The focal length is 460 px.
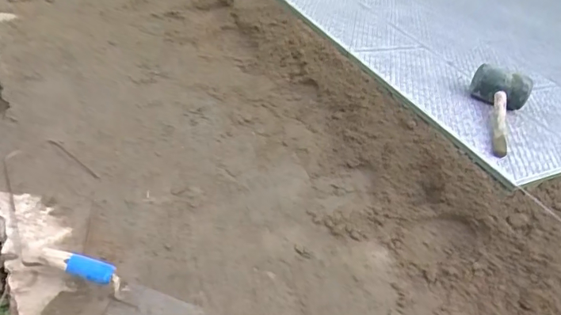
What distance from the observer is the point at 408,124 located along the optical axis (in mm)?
1128

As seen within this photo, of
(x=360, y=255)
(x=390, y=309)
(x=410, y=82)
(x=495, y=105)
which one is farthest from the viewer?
(x=410, y=82)

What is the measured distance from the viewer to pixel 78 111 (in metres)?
1.11

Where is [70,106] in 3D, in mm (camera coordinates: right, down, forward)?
(-505, -123, 1114)

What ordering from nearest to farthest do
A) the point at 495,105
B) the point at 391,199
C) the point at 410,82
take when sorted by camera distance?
the point at 391,199, the point at 495,105, the point at 410,82

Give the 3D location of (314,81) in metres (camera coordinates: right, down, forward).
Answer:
(0.097, -0.217, 1.325)

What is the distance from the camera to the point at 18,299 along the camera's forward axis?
0.73 metres

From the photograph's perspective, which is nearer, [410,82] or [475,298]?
[475,298]

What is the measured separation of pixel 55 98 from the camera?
1.13 metres

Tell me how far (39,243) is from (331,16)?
1126 mm

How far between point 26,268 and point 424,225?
75.3 centimetres

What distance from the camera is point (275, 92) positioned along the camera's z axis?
51.70 inches

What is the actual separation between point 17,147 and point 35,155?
0.125 feet

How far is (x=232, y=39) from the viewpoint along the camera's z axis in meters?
1.51

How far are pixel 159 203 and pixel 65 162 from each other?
233mm

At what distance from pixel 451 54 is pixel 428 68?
0.613 feet

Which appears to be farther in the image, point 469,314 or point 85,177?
point 85,177

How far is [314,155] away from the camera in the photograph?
3.766 ft

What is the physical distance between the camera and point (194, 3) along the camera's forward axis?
169.4 centimetres

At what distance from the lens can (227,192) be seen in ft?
3.25

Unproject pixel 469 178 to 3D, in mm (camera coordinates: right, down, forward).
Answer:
(398, 44, 974)

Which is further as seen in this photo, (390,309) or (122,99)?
(122,99)

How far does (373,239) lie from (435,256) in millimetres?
124
